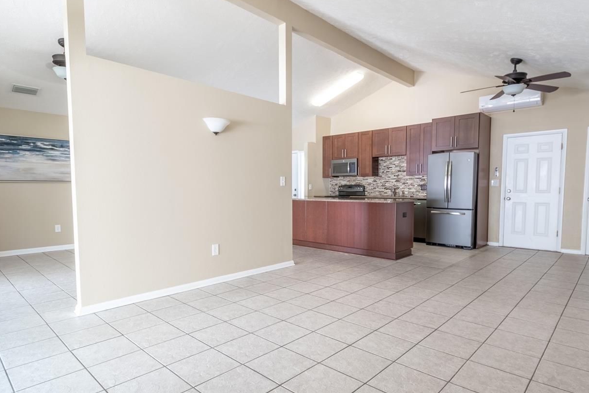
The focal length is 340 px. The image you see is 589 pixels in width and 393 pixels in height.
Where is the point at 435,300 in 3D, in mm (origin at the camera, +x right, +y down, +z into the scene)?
(1343, 998, 3317)

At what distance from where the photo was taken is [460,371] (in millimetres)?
2023

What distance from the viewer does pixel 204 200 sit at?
367 centimetres

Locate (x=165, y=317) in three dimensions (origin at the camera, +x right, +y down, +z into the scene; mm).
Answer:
(-1084, 1011, 2811)

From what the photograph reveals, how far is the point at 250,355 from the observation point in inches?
85.4

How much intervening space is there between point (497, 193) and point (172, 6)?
234 inches

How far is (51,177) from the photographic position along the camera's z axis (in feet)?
19.1

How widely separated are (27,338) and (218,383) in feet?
5.30

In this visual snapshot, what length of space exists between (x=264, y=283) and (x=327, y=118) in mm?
5614

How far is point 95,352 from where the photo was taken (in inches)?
86.6

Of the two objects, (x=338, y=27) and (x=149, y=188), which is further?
(x=338, y=27)

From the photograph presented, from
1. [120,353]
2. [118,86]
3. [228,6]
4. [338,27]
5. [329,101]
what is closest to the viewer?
[120,353]

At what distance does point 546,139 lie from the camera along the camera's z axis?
5812 millimetres

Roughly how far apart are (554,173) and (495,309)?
3879 millimetres

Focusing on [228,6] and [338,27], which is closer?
[228,6]

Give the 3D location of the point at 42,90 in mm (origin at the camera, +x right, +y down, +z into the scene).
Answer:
(-3821, -1592, 5113)

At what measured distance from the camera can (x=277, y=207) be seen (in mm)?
4477

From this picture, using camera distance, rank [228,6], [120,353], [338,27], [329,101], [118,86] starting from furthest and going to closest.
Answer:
[329,101] → [338,27] → [228,6] → [118,86] → [120,353]

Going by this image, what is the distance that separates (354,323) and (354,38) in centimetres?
421

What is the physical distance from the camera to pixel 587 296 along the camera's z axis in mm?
3482

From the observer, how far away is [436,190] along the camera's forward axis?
6295 mm

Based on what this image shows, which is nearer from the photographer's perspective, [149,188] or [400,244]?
[149,188]

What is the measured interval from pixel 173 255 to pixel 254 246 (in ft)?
3.56
